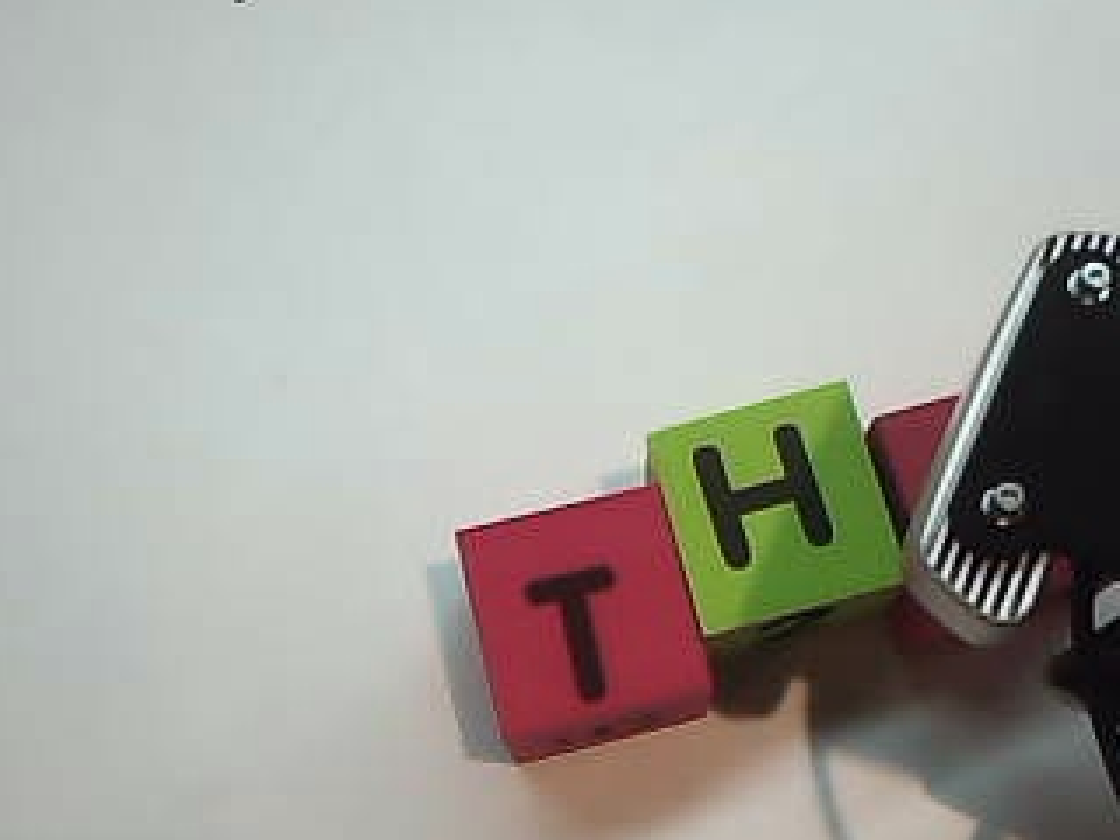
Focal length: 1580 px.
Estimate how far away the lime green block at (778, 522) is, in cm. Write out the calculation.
Physical size ≈ 5.2 cm
Edges: (744, 408), (806, 616)
Size in the image = √((806 - 744)² + (616 - 408)²) = 217 px
Distance = focal length × physical size / size in the image = 1580 × 5.2 / 217 = 37.9 cm
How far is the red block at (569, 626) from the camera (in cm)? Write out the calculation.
Physical size ≈ 4.9 cm
Edges: (480, 649), (687, 597)
Size in the image = √((687 - 480)² + (649 - 597)²) = 213 px
Distance = focal length × physical size / size in the image = 1580 × 4.9 / 213 = 36.3 cm
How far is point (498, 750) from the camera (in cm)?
40.8
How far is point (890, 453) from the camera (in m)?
0.374
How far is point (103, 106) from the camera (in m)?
0.456
